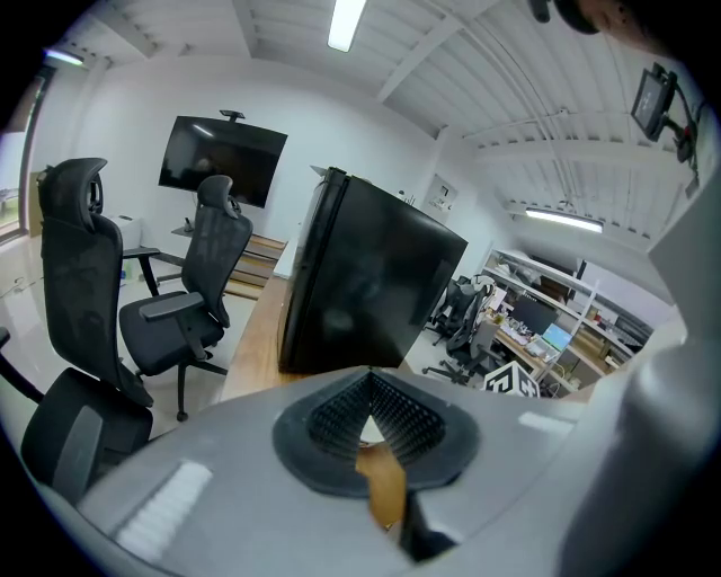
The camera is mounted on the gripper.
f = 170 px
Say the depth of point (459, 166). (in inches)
73 in
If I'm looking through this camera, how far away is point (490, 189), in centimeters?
220 cm
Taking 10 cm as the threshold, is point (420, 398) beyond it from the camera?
Nope
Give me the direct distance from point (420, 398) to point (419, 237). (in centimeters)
33 cm
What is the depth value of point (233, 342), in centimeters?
108 cm
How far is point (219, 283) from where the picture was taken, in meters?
0.66 m
